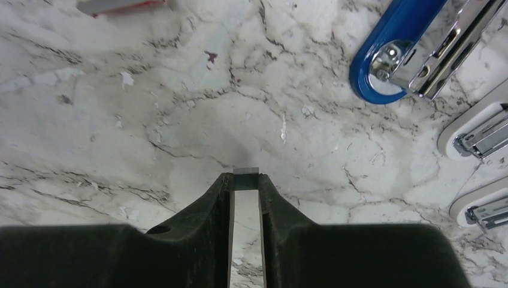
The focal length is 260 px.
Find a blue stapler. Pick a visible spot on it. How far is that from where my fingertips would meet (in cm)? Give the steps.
Where the fingertips would meet: at (246, 178), depth ≈ 14.9 cm
Blue stapler: at (424, 37), depth ≈ 11.5 cm
Forward = object depth − fingertip depth = 11.5 − 14.9 = -3.4 cm
Right of the fingertips ≈ 8.1 cm
Down from the fingertips ≈ -6.7 cm
Straight-line distance = √(forward² + right² + down²) = √((-3.4)² + 8.1² + (-6.7)²) = 11.0 cm
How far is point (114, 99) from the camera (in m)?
0.142
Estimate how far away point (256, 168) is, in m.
0.164
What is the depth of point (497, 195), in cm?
18.2
